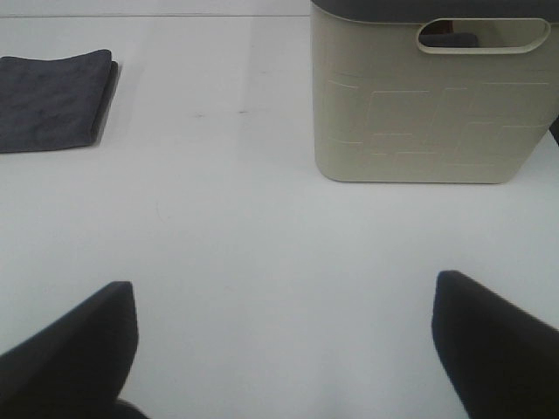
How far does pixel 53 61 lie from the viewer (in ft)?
1.930

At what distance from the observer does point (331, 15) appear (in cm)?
31.4

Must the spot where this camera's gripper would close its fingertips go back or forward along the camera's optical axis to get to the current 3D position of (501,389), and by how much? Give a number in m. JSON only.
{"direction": "back", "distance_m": 0.031}

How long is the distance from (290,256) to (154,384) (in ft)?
0.514

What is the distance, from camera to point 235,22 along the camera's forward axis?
693 mm

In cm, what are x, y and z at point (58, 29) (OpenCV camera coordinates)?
(-34.0, -25.5, 68.1)

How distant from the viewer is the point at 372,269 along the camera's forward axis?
403 mm

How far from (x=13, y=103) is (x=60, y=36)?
18.7cm

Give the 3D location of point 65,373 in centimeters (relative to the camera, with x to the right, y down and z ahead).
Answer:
(-4.0, 3.4, 8.3)

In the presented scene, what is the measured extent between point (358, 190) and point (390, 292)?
0.120 metres

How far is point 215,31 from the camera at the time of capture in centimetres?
67.7

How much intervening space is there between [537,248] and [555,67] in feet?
0.555

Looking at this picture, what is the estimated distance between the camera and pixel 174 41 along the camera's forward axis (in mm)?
659

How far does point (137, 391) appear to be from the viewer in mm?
337

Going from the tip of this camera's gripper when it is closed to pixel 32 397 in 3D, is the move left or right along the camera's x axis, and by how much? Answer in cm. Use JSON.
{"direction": "left", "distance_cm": 4.0}

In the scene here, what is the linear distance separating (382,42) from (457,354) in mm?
264

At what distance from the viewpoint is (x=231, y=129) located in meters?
0.529

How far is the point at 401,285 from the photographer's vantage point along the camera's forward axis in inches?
15.43

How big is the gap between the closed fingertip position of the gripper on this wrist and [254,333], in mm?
259

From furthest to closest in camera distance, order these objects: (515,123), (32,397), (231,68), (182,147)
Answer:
(231,68) → (182,147) → (515,123) → (32,397)

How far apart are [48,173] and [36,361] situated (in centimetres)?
45.9

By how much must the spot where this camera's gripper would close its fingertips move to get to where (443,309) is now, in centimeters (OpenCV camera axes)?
(4.2, -0.1, -0.6)

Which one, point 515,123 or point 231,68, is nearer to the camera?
point 515,123

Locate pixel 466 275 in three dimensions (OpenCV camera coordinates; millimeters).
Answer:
(169, 73, 398)

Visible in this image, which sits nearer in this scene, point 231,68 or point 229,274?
point 229,274

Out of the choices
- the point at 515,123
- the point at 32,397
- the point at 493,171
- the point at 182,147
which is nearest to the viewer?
the point at 32,397

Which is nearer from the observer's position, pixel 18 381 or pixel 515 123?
pixel 18 381
